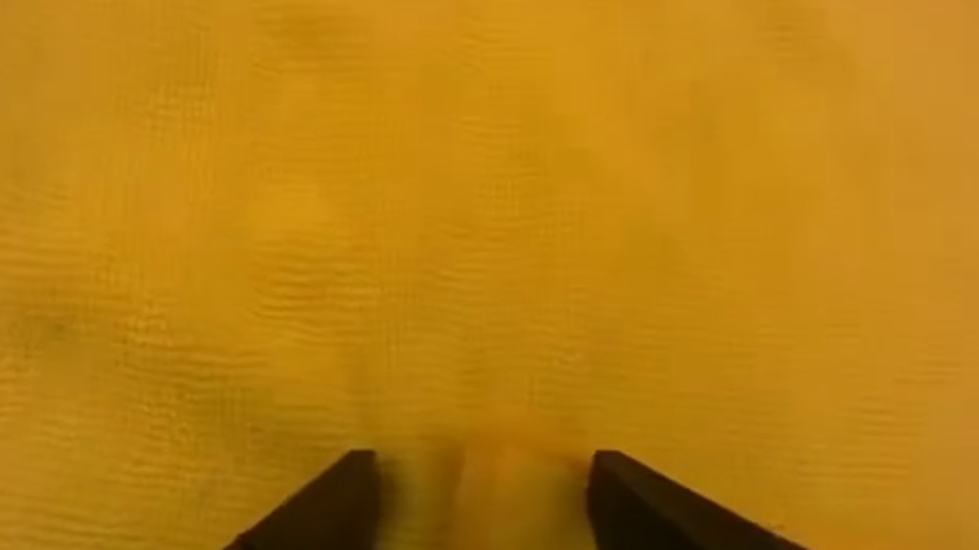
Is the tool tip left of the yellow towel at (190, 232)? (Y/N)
N
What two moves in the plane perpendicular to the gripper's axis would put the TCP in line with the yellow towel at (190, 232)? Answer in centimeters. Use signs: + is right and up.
(-4.8, 3.8)
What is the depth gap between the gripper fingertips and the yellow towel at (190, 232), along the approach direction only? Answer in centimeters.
1.4
